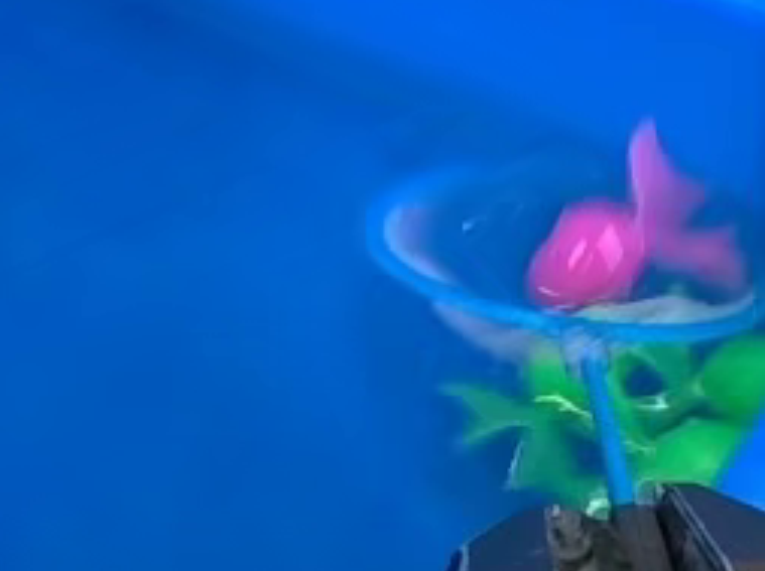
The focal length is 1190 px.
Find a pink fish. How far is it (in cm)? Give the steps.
Position in the image: (597, 255)
Opposite edges: (559, 306), (706, 194)
Apparent size = √((706 - 559)² + (306 - 194)²) = 185 px
True size ≈ 3.4 cm
Depth = focal length × true size / apparent size = 1190 × 3.4 / 185 = 21.9 cm
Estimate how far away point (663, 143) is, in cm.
21.6
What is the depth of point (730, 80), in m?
0.20
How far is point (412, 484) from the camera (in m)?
0.21
